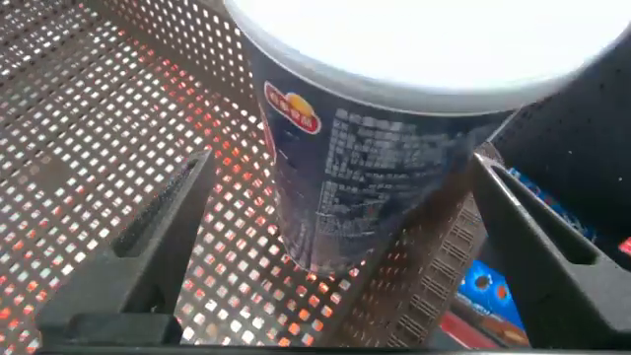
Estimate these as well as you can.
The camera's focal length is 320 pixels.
How much distance separates the camera from the surface at (x=391, y=176)?
Around 7.2cm
How far is the surface at (x=353, y=191) from where the picture was taken?
Around 8.2cm
is the surface at (x=346, y=278) nearer to camera compared to the surface at (x=222, y=154)
Yes or no?
Yes
does the camera sit more than 10cm from the surface at (x=154, y=183)
Yes or no?
Yes
how far away is the surface at (x=351, y=203) from the camera in this shot
Around 8.8cm
Report the depth value at the surface at (x=128, y=208).
Around 25.4cm
